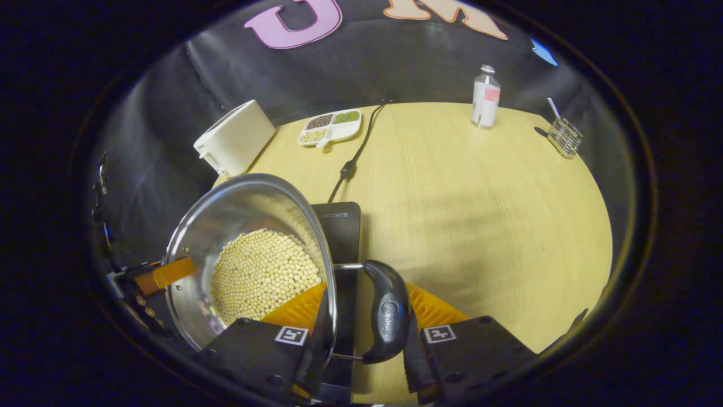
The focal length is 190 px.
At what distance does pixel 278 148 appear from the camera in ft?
1.283

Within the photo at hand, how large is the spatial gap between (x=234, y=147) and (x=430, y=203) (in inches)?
15.88

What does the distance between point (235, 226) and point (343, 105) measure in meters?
0.478

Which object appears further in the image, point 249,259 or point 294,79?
point 294,79

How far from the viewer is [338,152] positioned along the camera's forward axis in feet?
1.102

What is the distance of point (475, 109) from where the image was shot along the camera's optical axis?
0.289m

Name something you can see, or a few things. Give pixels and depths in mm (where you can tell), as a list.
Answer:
- cooktop [339,226]: 185 mm
- pot [237,203]: 191 mm
- straw [554,108]
- small bottle [486,96]: 236 mm

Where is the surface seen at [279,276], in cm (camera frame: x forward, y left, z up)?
(17.5, 9.4, -8.5)

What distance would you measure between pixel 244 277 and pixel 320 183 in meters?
0.207

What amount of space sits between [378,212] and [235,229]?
8.34 inches

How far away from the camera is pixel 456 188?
0.250 meters

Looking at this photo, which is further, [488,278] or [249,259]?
[249,259]

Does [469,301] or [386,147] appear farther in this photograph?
[386,147]

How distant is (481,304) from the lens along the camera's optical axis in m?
0.152

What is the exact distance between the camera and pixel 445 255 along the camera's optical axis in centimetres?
20.2

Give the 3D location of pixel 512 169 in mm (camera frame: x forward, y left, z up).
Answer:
(244, -281, 85)

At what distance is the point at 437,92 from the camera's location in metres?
0.390

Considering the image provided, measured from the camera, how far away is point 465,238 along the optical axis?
20.7 centimetres
